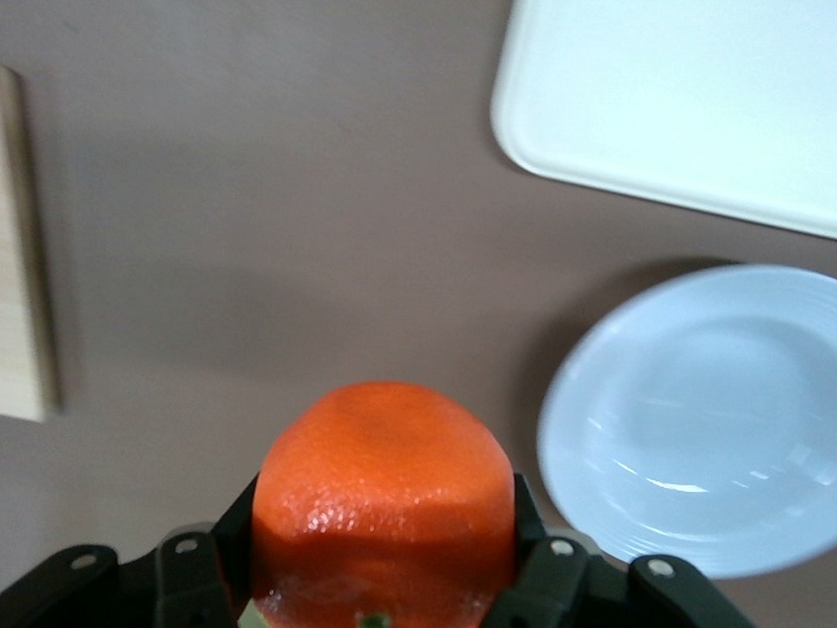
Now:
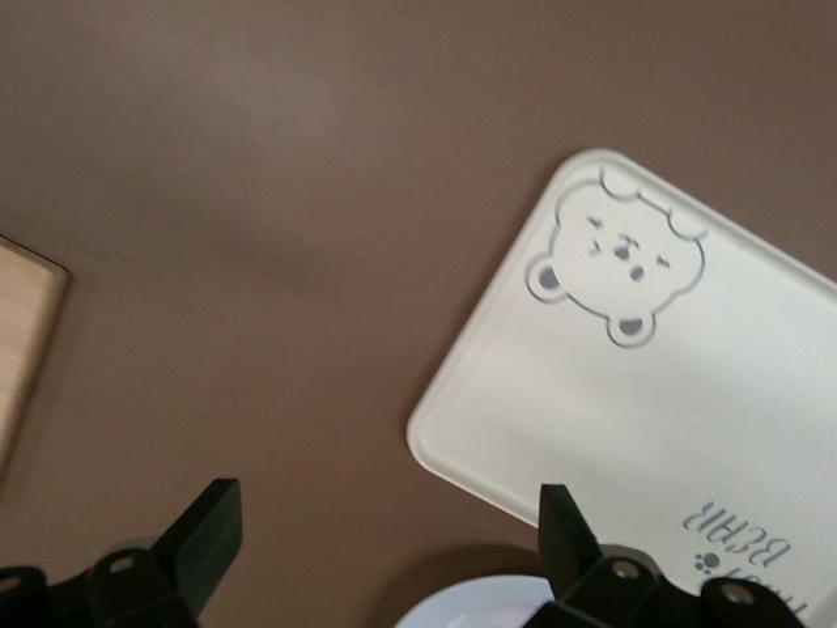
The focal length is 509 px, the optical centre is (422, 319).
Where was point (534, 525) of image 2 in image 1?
[699, 215]
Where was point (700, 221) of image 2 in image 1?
out of view
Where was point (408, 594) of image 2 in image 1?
[554, 364]
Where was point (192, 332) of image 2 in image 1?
[185, 98]
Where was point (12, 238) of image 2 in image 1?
out of view
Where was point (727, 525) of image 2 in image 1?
out of view
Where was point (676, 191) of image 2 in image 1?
out of view
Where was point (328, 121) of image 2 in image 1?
out of view
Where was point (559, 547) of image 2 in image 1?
on the gripper
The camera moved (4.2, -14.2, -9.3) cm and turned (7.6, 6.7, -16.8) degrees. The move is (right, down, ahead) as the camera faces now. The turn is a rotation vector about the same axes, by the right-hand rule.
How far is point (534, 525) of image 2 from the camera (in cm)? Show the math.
In image 1: (699, 215)
Lens distortion: small
Corrected for the turn = (699, 215) rotated by (-7.6, -6.7, 16.8) degrees = (632, 357)
Shift in y = 357 - 525 = -168 px
Pixels from centre = 357 - 319 = 38 px
Depth = (focal length · move down - pixels from centre · move ahead) / shift = (509 · (-14.2) - 38 · (-9.3)) / (-168) = (-7227.8 - (-353.4)) / (-168) = -6874.4 / (-168) = 40.9 cm
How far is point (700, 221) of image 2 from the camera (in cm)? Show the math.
In image 1: out of view, so can't triangulate
Estimated depth ≈ 35.2 cm
